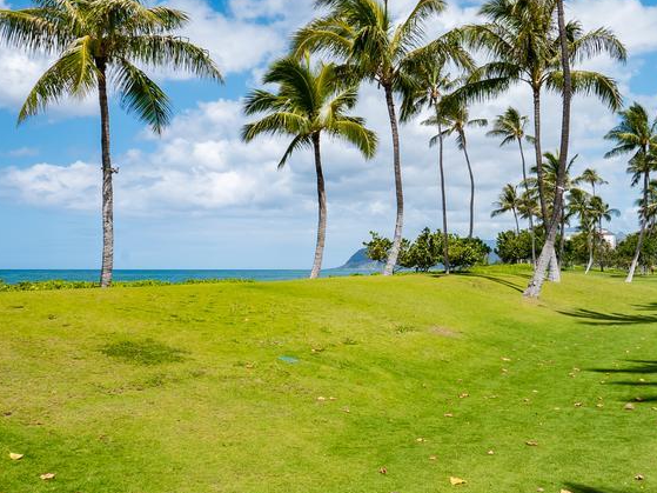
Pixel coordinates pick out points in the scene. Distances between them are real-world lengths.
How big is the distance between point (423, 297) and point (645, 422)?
11668 mm

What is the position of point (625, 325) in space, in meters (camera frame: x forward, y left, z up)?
(19.07, -10.83, -2.88)

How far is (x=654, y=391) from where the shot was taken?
9922 millimetres

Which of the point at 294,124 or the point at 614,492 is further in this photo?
the point at 294,124

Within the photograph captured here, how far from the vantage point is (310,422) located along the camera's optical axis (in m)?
8.57

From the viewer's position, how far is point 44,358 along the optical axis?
9747 mm

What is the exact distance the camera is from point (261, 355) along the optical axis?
38.1ft

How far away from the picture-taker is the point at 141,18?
20.1 meters

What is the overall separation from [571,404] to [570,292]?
1934 centimetres

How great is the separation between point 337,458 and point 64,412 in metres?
3.52

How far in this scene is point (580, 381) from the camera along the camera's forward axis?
36.9ft

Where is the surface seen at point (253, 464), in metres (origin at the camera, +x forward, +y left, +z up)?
(6.97, 0.84, -2.59)

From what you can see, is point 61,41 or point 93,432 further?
point 61,41

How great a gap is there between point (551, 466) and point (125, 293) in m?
11.7

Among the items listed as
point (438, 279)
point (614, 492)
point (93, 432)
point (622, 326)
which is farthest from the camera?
point (438, 279)

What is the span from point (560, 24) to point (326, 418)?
20256 mm

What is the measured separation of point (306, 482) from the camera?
657 cm

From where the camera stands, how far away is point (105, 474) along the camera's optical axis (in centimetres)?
645

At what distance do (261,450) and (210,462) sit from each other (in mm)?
721

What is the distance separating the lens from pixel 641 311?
2378 cm

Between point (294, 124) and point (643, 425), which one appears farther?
point (294, 124)

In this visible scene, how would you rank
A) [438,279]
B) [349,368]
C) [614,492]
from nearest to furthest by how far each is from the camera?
[614,492] → [349,368] → [438,279]

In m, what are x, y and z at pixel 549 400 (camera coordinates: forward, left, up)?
(10.00, -4.13, -2.88)
